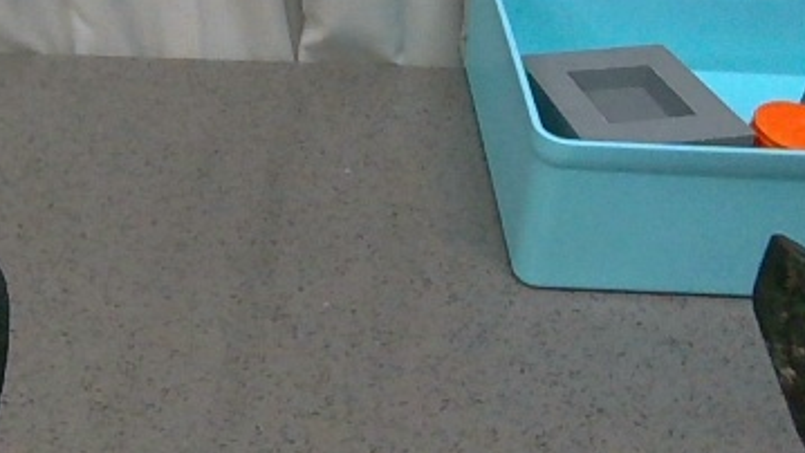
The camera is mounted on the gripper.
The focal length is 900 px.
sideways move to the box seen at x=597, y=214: Right 13.8 centimetres.
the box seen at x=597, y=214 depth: 42.5 centimetres.
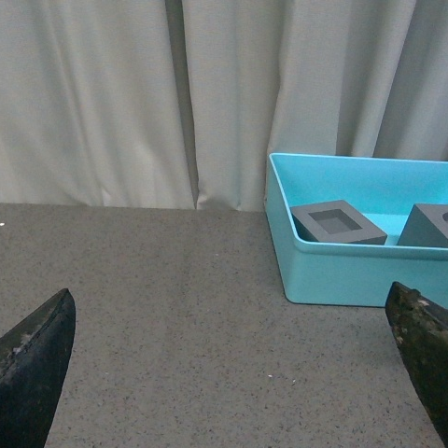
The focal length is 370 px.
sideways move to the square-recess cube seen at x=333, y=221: Right 17.7 centimetres.
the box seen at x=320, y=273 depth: 42.5 centimetres.
